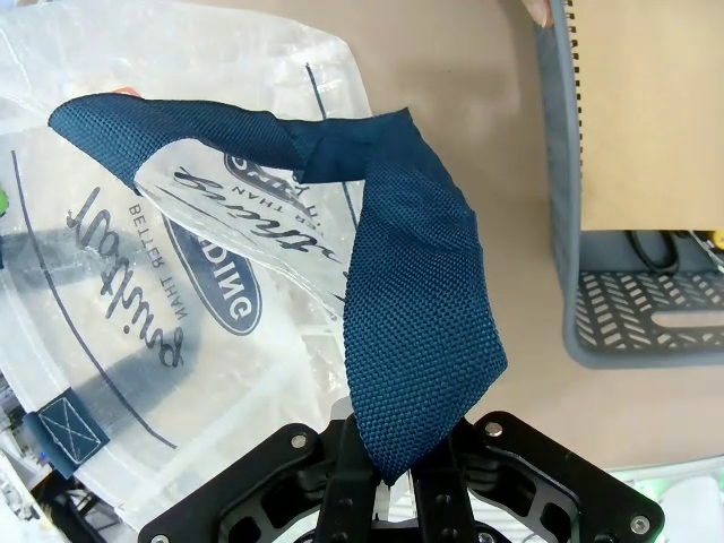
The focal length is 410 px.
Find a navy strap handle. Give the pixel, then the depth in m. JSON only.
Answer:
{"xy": [419, 318], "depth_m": 0.102}

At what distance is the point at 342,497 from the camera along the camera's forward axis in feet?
0.26

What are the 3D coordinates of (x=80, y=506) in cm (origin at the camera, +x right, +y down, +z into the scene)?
(-120.7, 97.0, 124.3)

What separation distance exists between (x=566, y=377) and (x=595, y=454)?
0.11 metres

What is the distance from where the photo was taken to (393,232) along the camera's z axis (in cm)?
11.8

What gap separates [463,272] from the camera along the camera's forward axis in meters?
0.11

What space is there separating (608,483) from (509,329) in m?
0.28

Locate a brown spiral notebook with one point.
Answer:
(651, 113)

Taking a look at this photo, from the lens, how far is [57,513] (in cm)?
106.6

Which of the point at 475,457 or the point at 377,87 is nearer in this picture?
the point at 475,457

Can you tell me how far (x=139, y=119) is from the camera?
0.11 m

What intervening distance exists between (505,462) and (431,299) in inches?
1.81

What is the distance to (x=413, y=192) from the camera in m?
0.12

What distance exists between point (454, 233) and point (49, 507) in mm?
1780

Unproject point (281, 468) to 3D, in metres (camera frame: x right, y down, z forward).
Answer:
(-0.020, 0.046, 0.090)

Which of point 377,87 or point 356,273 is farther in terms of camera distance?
point 377,87

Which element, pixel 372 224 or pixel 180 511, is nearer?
pixel 180 511

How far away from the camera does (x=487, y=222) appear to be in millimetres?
324

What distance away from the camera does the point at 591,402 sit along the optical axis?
1.124 ft
